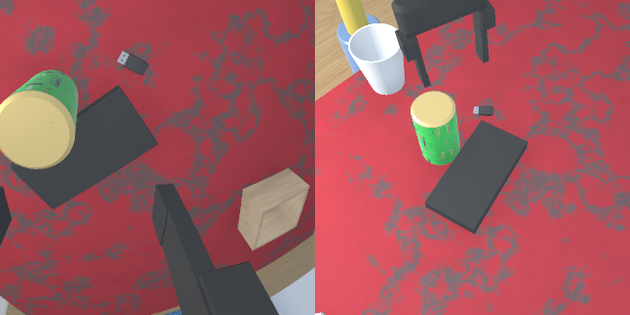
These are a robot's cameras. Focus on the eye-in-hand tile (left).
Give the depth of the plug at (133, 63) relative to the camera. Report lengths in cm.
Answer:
26.1 cm.
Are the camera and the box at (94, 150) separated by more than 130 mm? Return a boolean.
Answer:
True
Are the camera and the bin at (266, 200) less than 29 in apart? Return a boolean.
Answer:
True
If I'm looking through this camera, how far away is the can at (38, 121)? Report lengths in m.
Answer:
About 0.152 m.
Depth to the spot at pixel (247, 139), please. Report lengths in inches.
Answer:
Somewhere near 14.9 in.
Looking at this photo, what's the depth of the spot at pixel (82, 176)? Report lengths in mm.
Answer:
About 297 mm.
